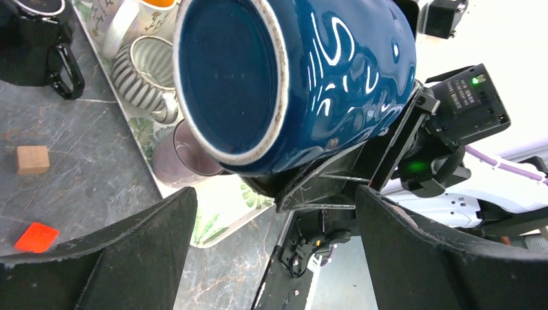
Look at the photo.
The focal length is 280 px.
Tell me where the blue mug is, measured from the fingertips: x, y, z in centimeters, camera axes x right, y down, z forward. 0.7, -4.5, -6.6
